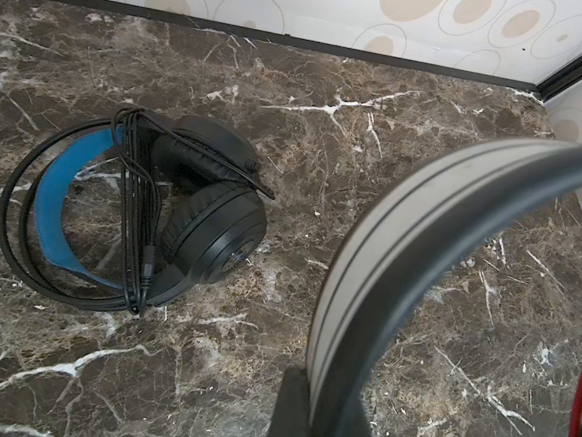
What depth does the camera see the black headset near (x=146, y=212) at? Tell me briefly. The black headset near (x=146, y=212) sits about 31.9 cm away.
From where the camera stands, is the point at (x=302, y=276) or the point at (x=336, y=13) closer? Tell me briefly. The point at (x=302, y=276).
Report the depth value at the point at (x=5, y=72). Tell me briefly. Its depth is about 37.0 cm.
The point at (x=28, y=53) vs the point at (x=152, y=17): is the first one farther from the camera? No
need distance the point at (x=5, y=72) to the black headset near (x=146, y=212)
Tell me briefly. About 21.8 cm.
